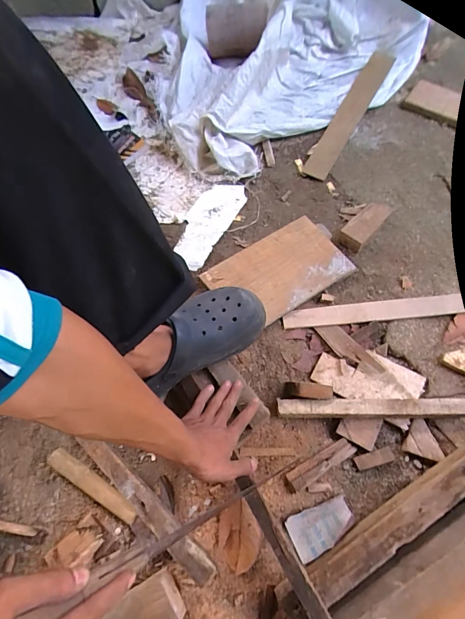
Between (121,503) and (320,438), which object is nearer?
(121,503)

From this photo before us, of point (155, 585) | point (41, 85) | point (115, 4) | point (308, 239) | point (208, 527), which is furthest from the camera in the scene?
point (115, 4)

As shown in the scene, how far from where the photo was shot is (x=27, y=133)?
8.31 inches

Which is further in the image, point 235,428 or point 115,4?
point 115,4

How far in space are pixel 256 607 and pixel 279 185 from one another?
791 millimetres

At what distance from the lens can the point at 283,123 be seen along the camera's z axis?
34.62 inches

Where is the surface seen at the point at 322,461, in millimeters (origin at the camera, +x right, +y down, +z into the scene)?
(142, 242, 561)

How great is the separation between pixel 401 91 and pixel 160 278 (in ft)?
3.203

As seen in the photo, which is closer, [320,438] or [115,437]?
[115,437]

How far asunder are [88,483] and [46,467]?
9.0cm

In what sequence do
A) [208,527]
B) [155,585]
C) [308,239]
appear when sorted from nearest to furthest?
[155,585], [208,527], [308,239]

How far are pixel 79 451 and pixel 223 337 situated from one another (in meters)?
0.316

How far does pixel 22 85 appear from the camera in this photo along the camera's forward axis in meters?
0.200

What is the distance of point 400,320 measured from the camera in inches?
26.36

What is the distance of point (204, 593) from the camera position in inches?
19.60

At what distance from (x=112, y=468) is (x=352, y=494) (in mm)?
376

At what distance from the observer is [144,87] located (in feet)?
3.228

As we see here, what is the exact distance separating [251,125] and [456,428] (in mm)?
773

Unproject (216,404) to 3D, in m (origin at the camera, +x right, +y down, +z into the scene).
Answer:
(-0.024, 0.142, 0.528)

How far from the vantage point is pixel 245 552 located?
512 mm

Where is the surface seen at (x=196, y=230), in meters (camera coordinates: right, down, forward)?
(-0.080, -0.175, 0.784)

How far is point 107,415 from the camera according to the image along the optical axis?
0.290 metres

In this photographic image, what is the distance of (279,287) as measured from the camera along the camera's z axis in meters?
0.704
